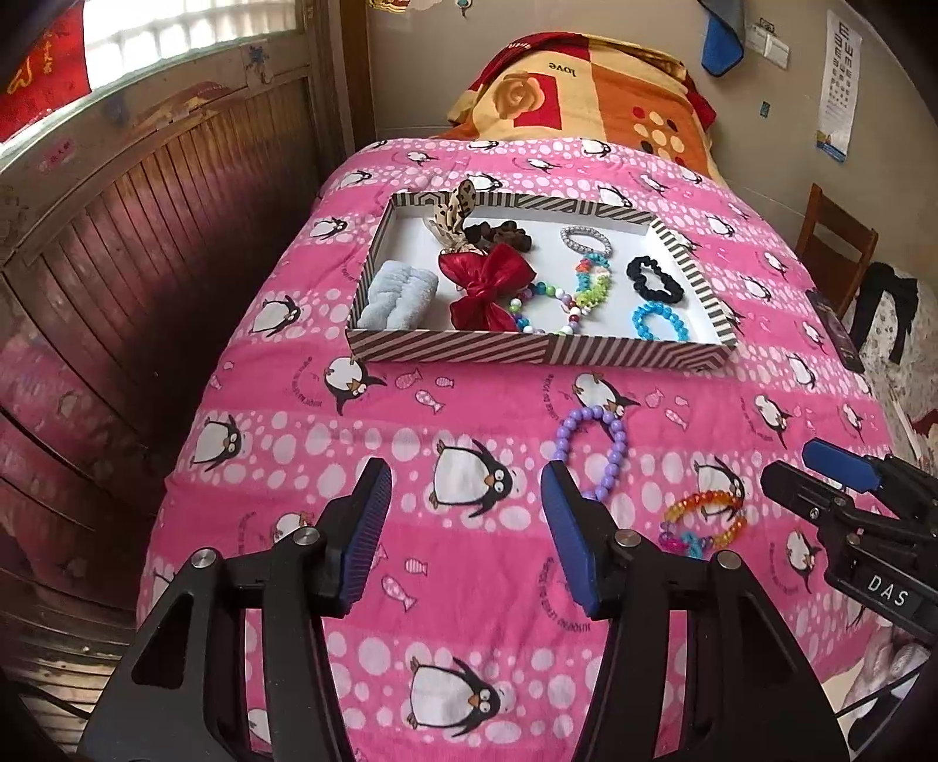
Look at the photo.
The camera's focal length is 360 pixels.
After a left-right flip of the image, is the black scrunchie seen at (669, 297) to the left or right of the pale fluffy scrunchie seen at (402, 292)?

left

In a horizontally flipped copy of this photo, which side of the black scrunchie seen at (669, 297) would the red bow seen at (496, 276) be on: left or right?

right

